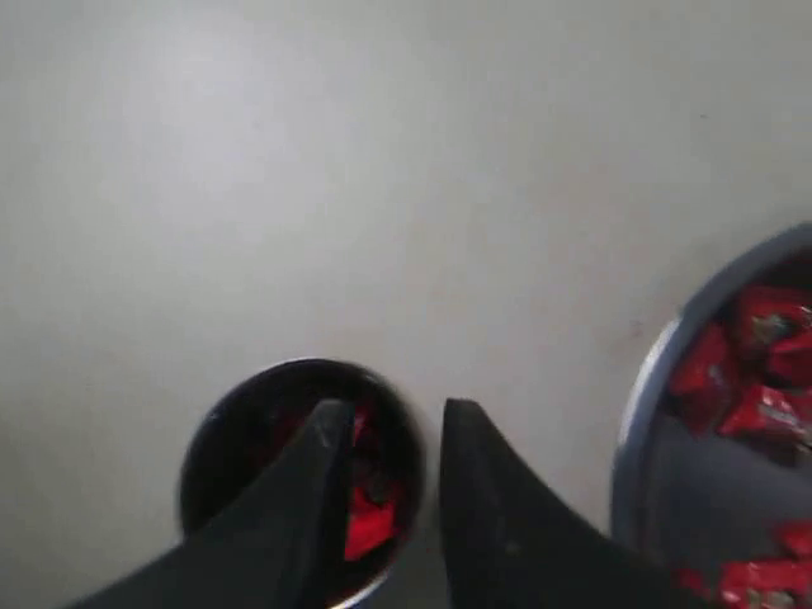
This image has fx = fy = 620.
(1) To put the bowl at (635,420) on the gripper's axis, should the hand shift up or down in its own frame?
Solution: down
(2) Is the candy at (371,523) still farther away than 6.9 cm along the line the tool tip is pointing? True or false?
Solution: False.
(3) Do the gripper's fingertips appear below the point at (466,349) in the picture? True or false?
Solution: True.
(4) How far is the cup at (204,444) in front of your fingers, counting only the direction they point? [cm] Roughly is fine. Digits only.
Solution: 4
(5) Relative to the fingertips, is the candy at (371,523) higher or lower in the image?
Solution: Lower.
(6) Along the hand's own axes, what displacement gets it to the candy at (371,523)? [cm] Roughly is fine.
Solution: 1 left, 6 down, 5 forward
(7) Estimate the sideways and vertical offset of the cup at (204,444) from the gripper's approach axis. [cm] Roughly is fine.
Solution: 5 left, 3 down
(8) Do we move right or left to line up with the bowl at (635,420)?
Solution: right
